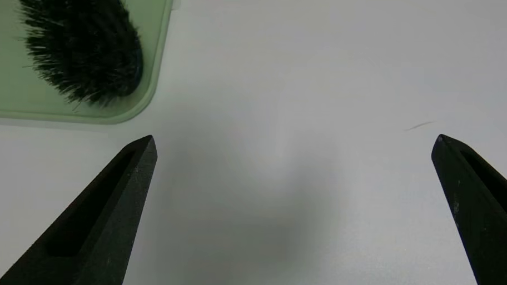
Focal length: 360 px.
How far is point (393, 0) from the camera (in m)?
0.297
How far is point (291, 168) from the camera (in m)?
0.261
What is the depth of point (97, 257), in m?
0.073
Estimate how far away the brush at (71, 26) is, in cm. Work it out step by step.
Physical size ≈ 6.4 cm
Endpoints: (24, 41), (127, 10)
Size in the image = √((127 − 24)² + (41 − 10)²) = 108 px
Depth = focal length × physical size / size in the image = 360 × 6.4 / 108 = 21.3 cm
